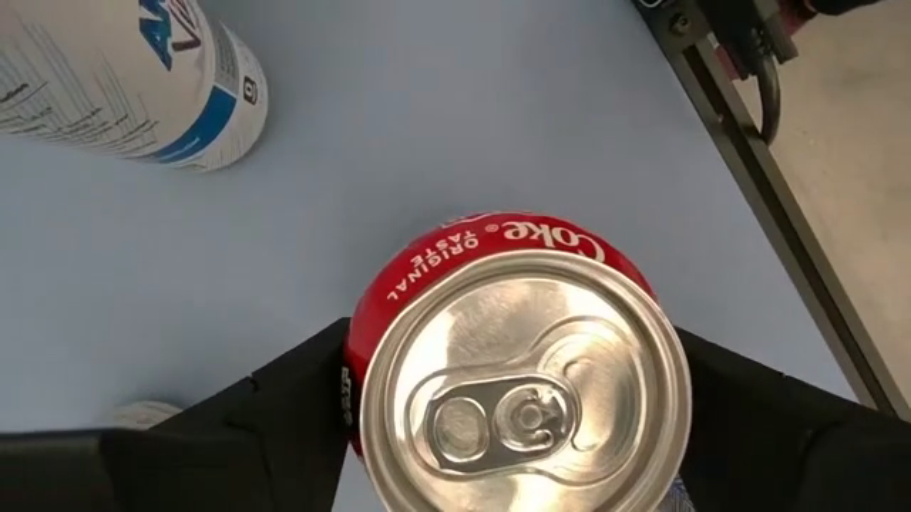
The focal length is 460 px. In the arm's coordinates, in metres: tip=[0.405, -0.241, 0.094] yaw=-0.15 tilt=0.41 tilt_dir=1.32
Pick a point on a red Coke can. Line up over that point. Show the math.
Red Coke can: pixel (520, 384)
Going straight down, the gripper lands at: (502, 340)
Offset right in the image ≈ -0.003 m
Offset up in the image ≈ -0.002 m
Image right, in the arm's axes = (cos(yaw), sin(yaw)) = (cos(-0.15), sin(-0.15)) = (0.989, -0.149)
Image up, in the arm's axes = (-sin(yaw), cos(yaw)) = (0.149, 0.989)
Move = offset right × image right + offset up × image up = -0.003 × (0.989, -0.149) + (-0.002) × (0.149, 0.989) = (-0.003, -0.002) m
New position = tip + move = (0.405, -0.241) + (-0.003, -0.002) = (0.402, -0.243) m
Length of the move = √((-0.003)² + (-0.002)²) = 0.004 m
Lined up before moving (within 0.02 m)? 0.004 < 0.02, so yes
